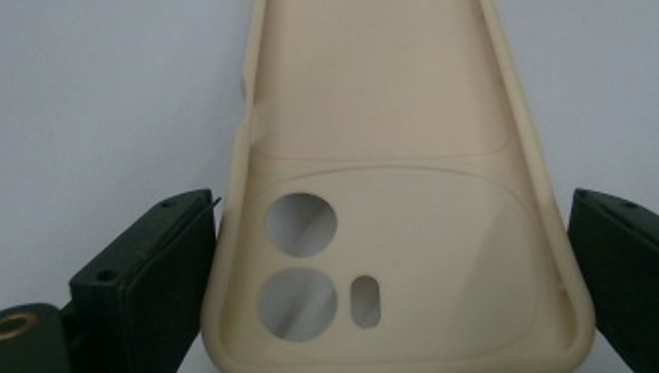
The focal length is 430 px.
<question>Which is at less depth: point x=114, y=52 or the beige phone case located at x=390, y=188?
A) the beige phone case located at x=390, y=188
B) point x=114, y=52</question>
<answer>A)</answer>
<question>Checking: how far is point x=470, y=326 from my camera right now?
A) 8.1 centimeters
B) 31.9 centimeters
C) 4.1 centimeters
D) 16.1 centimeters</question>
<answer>A)</answer>
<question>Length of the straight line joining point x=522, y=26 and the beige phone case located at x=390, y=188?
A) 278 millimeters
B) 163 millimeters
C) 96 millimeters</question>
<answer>C)</answer>
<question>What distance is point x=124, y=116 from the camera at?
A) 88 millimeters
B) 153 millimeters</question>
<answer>B)</answer>
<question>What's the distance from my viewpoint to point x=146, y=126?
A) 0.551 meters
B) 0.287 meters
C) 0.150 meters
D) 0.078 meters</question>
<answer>C)</answer>
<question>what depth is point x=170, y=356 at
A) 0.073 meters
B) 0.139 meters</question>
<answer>A)</answer>
